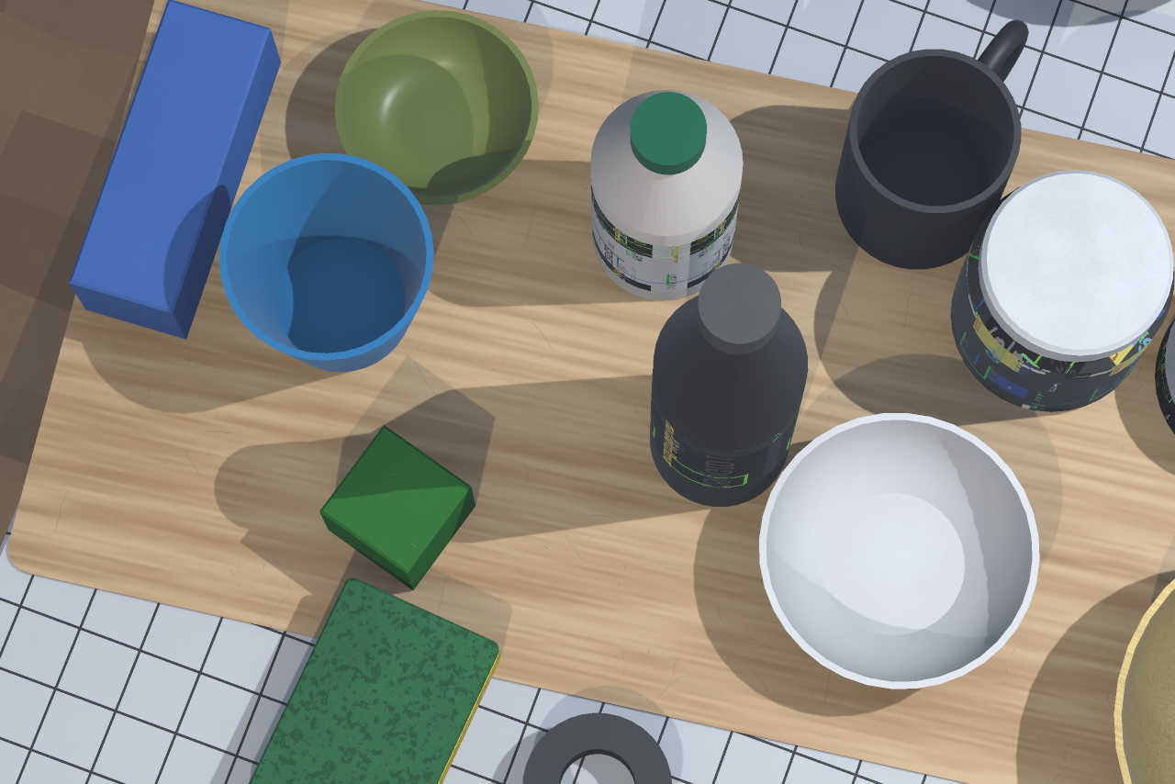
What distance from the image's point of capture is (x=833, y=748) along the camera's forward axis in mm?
1358

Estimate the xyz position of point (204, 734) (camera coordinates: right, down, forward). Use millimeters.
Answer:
(-161, 144, 1363)

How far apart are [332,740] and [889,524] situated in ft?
0.827

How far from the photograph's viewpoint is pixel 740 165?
1.305 m

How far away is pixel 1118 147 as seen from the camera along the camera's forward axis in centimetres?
141.7

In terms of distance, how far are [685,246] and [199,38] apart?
0.763 ft

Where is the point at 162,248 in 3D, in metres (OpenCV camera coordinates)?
(-0.179, -0.060, 1.360)

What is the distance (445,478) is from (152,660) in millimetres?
151

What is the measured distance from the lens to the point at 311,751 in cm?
133.4

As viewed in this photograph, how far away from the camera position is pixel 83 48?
2113 millimetres

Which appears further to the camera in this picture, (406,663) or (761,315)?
(406,663)

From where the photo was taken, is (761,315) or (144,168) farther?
(144,168)

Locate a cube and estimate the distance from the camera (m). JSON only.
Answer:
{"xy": [398, 507], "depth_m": 1.337}

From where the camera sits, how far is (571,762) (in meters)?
1.352

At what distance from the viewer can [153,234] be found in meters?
1.361

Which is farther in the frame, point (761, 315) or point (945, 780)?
point (945, 780)

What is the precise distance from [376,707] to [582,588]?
104mm

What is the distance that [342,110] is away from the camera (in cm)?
139.4

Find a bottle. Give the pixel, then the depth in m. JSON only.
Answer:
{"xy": [665, 194], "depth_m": 1.284}
